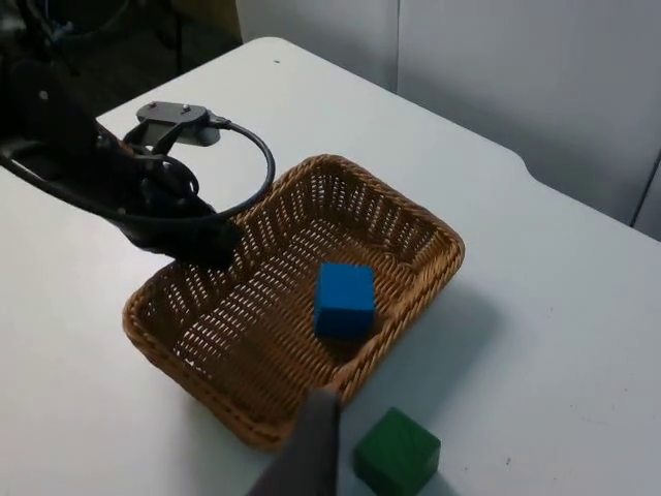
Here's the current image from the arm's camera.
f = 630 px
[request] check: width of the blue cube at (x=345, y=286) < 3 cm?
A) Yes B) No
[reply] B
